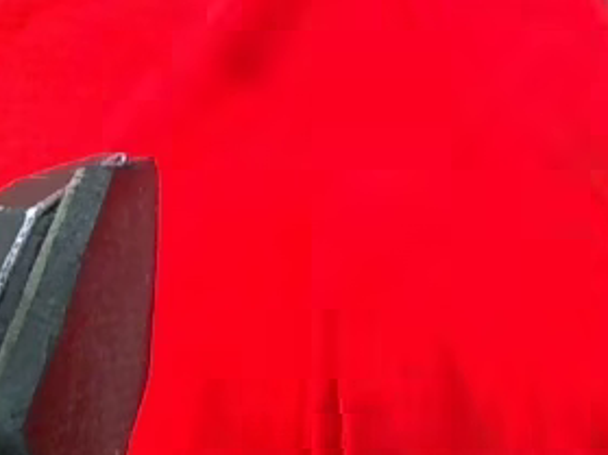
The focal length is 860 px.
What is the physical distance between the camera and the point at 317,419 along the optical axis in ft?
0.498

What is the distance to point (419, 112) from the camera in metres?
0.216

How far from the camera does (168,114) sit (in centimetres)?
19.7

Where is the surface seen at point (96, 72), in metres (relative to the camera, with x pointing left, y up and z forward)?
(0.049, 0.037, 0.203)

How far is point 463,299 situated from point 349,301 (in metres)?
0.024

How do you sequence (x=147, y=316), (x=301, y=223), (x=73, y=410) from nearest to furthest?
1. (x=73, y=410)
2. (x=147, y=316)
3. (x=301, y=223)

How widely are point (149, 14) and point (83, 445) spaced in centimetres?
16.8

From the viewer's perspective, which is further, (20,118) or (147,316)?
(20,118)

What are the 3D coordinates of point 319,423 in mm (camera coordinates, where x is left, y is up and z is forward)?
(-3, -33, 151)

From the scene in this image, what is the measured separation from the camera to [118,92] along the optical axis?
0.656 feet

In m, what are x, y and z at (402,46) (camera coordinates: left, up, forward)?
(-0.027, 0.049, 0.230)

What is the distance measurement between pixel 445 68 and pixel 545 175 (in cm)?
4.1

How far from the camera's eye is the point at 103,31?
21.3 cm

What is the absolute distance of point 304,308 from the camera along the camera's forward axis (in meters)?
0.169

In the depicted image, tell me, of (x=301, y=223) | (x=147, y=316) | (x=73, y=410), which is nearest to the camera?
(x=73, y=410)

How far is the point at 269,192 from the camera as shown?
0.190 metres

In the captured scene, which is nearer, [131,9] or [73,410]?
[73,410]

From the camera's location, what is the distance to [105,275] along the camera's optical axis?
0.077 m

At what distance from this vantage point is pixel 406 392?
0.157 metres

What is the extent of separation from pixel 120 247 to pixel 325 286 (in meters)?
0.092

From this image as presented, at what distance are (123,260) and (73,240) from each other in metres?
0.013

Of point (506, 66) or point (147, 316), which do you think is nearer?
point (147, 316)

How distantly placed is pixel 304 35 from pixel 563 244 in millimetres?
87
